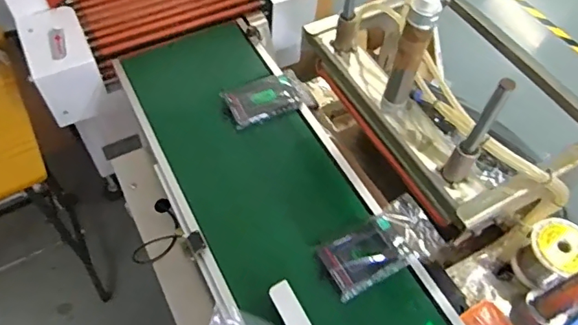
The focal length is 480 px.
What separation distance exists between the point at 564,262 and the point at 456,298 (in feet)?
0.611

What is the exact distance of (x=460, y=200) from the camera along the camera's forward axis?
59.8cm

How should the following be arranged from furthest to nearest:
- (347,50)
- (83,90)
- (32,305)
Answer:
1. (32,305)
2. (83,90)
3. (347,50)

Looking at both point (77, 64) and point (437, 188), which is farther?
point (77, 64)

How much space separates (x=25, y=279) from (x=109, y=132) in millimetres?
571

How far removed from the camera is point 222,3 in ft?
3.579

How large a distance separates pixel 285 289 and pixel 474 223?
0.876 ft

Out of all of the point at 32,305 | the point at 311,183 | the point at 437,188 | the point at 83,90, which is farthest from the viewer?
the point at 32,305

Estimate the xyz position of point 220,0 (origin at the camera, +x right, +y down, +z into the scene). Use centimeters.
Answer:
(-16.0, -37.9, 109.4)

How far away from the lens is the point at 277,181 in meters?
0.886

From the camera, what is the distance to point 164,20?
3.453 ft

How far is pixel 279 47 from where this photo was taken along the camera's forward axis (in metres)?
1.175

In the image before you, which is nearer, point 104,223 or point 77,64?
point 77,64

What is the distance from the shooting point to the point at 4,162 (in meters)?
0.894

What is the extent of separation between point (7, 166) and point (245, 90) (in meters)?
0.473

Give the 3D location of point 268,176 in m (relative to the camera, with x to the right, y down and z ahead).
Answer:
(-0.039, 0.025, 0.895)

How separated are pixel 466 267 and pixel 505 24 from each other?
1.873 m

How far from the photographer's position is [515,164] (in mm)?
589

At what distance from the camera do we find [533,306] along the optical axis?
2.560ft

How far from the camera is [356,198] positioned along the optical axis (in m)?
0.802

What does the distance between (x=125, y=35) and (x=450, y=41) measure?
1105 millimetres

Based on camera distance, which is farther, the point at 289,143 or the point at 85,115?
the point at 85,115

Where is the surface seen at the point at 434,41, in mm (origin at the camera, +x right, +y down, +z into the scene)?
(505, -421, 1651)
